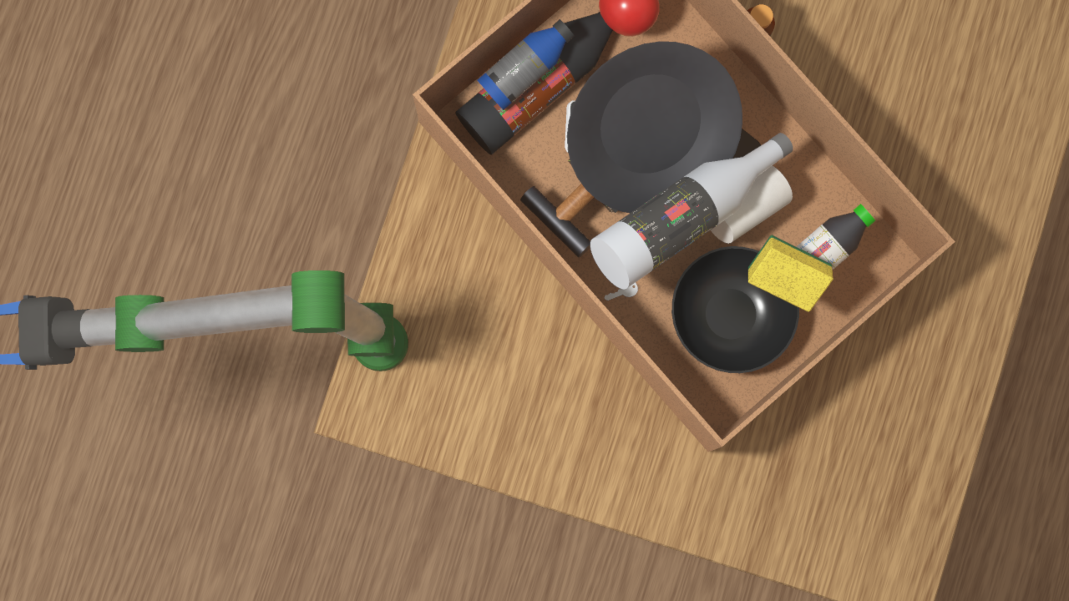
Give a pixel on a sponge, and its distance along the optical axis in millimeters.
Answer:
(790,273), 2390 millimeters

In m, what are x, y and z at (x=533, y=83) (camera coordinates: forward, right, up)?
(2.468, -0.002, 0.287)

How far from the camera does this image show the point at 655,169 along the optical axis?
244.4 cm

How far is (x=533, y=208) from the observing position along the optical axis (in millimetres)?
2480

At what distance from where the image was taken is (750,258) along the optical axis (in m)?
2.518

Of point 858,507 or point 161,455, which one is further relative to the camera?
point 161,455

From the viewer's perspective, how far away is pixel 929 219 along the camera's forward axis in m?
2.396

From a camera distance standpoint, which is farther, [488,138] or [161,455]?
[161,455]

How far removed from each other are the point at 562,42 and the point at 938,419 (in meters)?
0.719

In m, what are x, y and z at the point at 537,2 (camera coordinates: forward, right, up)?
(2.461, 0.004, 0.392)

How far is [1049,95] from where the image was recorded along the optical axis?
101.99 inches

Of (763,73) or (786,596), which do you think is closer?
(763,73)

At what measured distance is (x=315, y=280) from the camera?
202.9cm

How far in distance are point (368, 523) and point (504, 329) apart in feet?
3.043

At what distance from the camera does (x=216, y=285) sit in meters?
3.406

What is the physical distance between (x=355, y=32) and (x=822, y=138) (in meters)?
1.209

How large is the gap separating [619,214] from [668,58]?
0.897 ft

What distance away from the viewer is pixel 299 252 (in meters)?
3.415

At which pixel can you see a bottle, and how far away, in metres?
(681, 214), 2.354 metres
